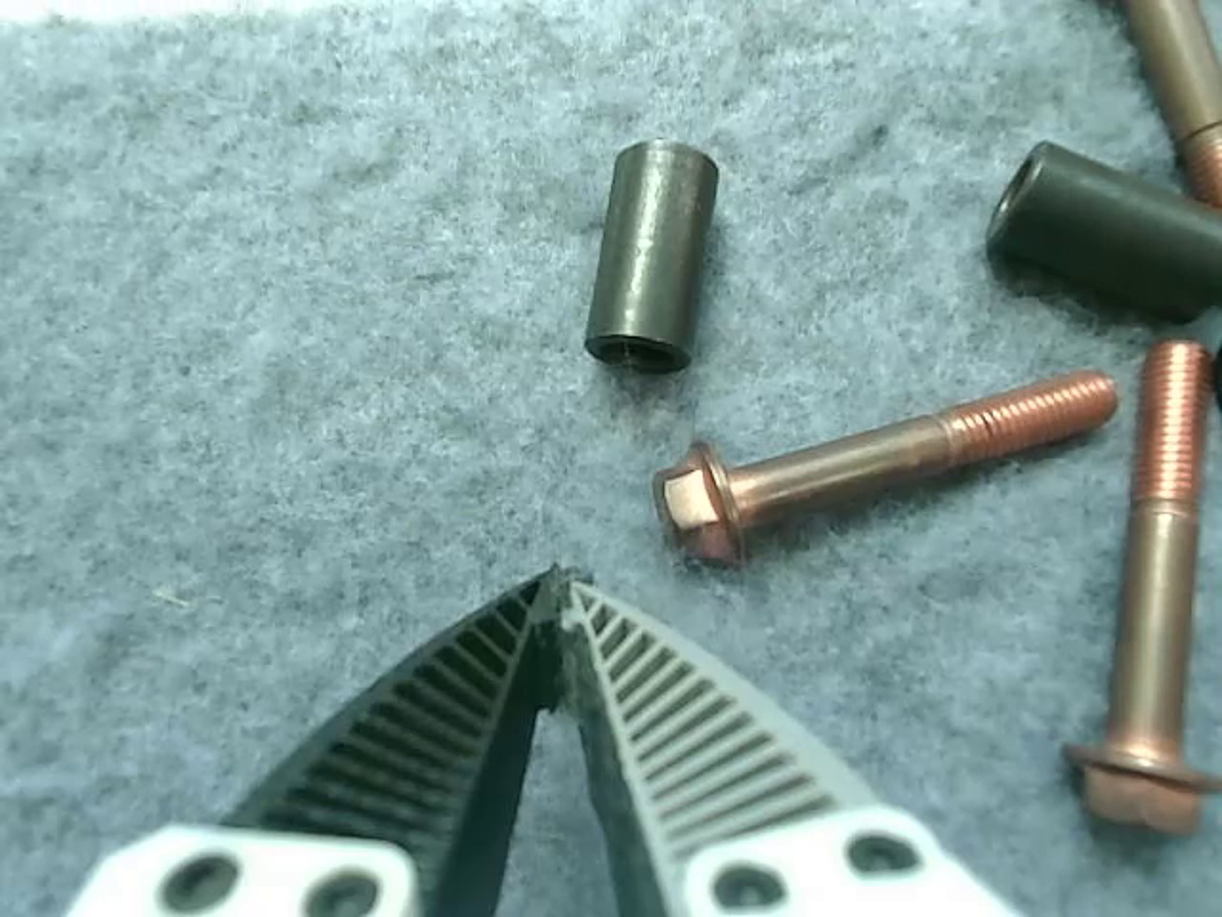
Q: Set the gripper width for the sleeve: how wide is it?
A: ~0.017m.
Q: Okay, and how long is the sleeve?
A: ~0.037m.
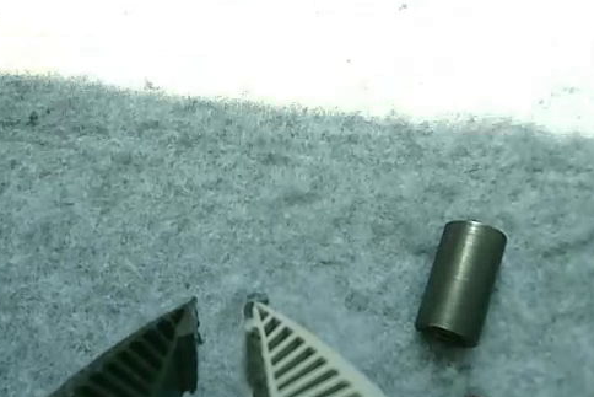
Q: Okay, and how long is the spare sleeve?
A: ~0.037m.
